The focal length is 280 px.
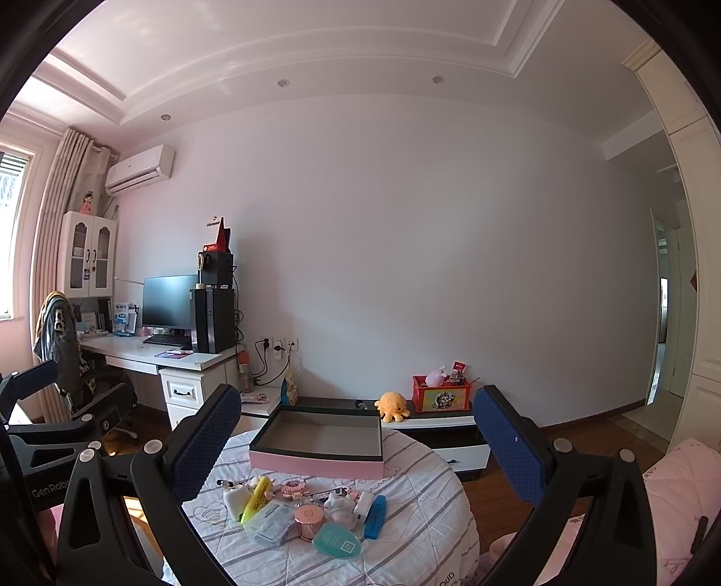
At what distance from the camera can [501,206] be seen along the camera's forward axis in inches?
63.96

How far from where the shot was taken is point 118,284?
1.77 m

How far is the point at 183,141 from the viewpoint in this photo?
1706 millimetres

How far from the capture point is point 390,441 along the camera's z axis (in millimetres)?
633

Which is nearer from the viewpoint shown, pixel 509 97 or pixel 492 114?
pixel 509 97

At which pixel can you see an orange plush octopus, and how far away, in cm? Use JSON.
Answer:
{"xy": [393, 405], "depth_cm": 139.6}

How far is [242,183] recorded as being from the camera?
169.2cm

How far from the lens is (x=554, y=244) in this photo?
1.61 meters

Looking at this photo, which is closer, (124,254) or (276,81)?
(276,81)

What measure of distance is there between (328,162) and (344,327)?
1090 mm

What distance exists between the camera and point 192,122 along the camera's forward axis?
1.69 m

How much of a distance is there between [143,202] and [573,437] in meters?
4.01

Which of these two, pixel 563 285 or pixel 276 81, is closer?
pixel 276 81

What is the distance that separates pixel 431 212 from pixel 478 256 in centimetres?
40.9

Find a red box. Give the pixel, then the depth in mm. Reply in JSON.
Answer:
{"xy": [440, 395], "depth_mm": 1466}

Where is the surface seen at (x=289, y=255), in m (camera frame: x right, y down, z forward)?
(-0.412, -0.331, 1.688)

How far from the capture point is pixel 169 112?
4.698 feet

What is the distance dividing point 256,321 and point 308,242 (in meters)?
0.60

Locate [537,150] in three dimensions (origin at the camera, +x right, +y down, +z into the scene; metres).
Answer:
(1.440, -1.249, 1.580)

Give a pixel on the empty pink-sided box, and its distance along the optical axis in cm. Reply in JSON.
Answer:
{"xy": [317, 443], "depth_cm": 61.0}
